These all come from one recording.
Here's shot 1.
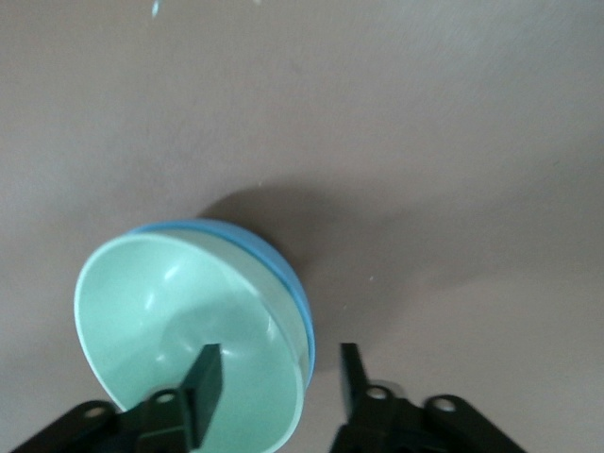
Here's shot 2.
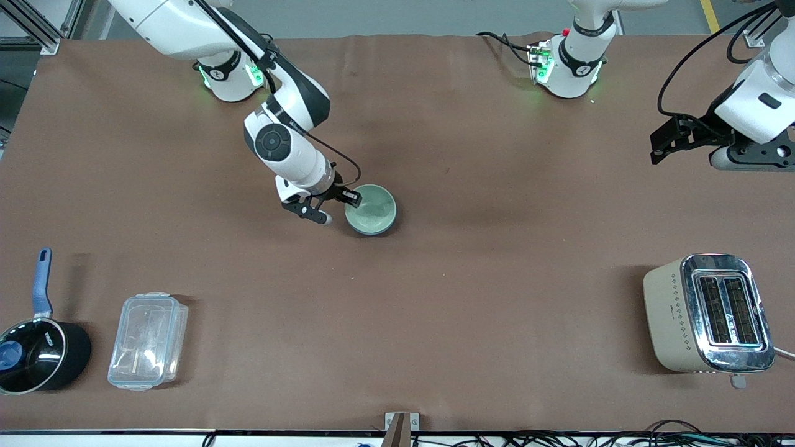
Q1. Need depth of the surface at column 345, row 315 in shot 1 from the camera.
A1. roughly 233 millimeters

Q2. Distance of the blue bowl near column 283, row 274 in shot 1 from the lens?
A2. roughly 175 millimeters

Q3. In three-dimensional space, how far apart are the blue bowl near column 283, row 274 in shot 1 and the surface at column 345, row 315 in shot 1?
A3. roughly 77 millimeters

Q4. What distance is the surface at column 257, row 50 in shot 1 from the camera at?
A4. roughly 197 millimeters

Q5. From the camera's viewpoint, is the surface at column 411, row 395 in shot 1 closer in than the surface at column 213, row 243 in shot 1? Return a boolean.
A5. false

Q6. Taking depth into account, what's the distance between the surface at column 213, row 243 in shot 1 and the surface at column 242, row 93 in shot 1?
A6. roughly 94 millimeters

